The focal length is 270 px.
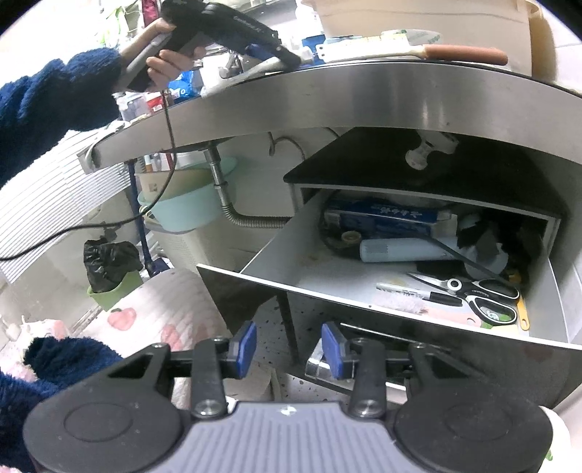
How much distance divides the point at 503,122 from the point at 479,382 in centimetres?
25.2

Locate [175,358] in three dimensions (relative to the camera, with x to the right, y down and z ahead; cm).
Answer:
(-4.2, 3.4, 8.5)

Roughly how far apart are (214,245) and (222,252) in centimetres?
6.4

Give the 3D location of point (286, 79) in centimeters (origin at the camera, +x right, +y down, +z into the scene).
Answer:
(-0.8, -20.4, 25.2)

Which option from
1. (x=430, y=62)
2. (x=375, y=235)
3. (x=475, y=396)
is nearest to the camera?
(x=475, y=396)

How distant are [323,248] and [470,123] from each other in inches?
13.48

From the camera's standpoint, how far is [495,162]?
36.7cm

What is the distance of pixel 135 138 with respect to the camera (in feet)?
1.411

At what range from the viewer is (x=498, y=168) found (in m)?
0.349

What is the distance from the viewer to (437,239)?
39.1 centimetres

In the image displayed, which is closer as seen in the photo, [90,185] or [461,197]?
[461,197]

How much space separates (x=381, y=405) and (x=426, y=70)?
267 mm

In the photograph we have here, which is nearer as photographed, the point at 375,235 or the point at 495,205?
the point at 495,205

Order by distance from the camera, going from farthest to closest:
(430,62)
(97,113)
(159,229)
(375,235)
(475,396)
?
(159,229) > (375,235) > (97,113) > (430,62) > (475,396)

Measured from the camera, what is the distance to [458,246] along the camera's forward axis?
0.364 metres

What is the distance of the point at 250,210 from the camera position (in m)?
1.143

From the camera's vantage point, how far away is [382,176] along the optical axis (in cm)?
38.2

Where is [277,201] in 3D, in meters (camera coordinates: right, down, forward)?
(-0.063, -0.242, 1.044)

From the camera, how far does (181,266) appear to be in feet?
3.658

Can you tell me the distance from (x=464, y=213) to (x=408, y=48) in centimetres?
28.5

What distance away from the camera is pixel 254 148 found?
3.021 ft

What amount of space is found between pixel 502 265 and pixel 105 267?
117.9 cm
